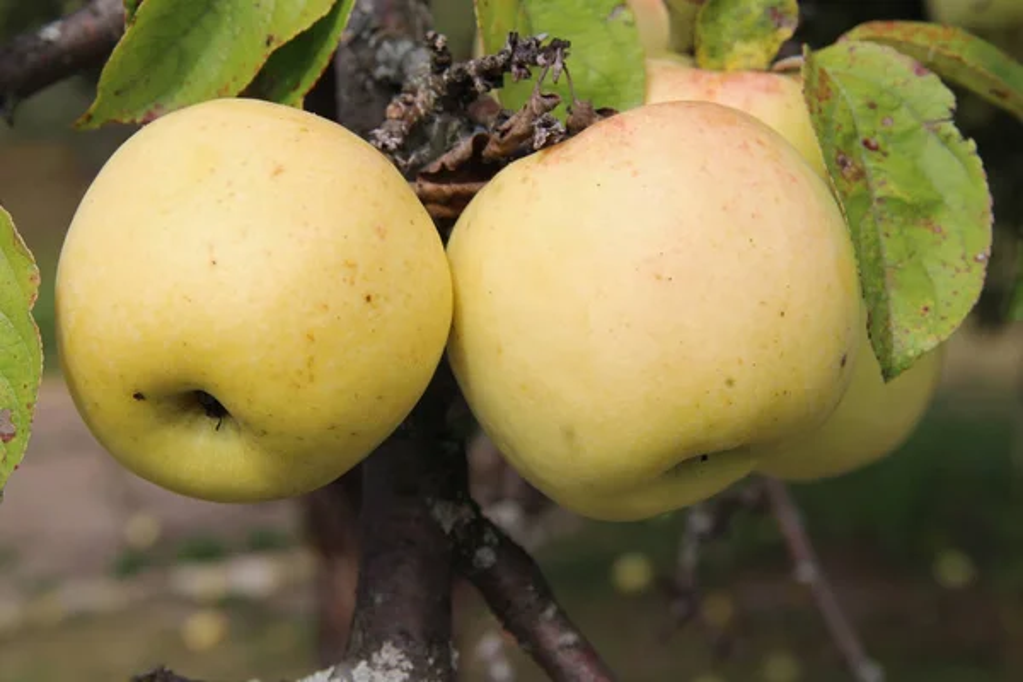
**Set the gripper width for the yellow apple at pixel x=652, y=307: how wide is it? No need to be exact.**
7 centimetres

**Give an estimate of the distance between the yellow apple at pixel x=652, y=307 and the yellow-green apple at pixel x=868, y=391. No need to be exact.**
9 centimetres

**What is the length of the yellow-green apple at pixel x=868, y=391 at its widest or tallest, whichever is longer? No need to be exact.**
8 centimetres

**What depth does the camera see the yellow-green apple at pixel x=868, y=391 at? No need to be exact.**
38 centimetres

